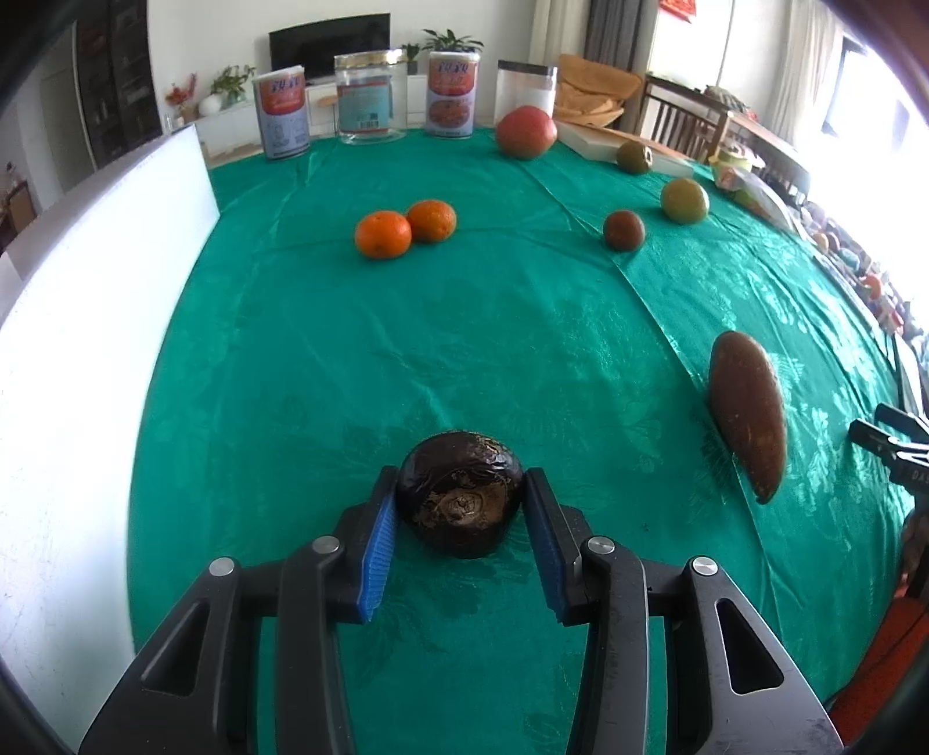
the dark wrinkled round fruit at pixel [459, 486] - width (cm): 3.7
lens-to-brownish fruit at pixel [624, 229] distance (cm): 21.9
nearer to lens (the dark wrinkled round fruit at pixel [459, 486] / the red apple at pixel [527, 132]): dark wrinkled round fruit
